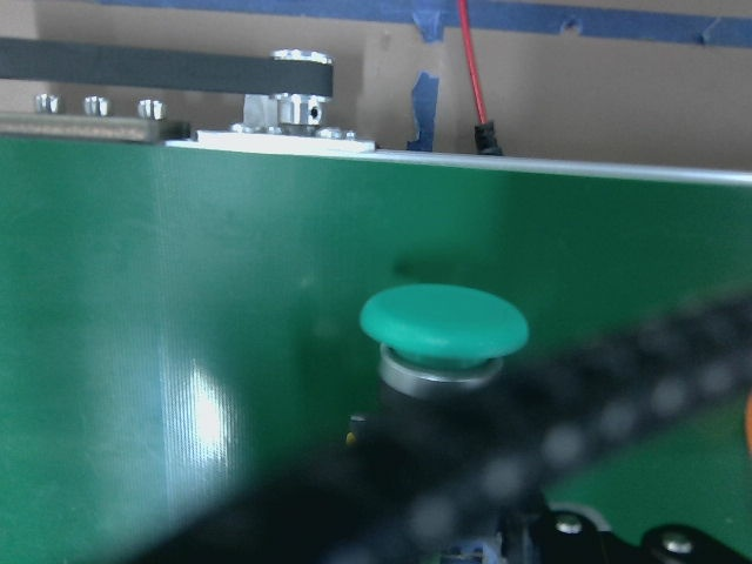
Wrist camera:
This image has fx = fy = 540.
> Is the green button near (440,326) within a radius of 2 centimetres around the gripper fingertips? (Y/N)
N.
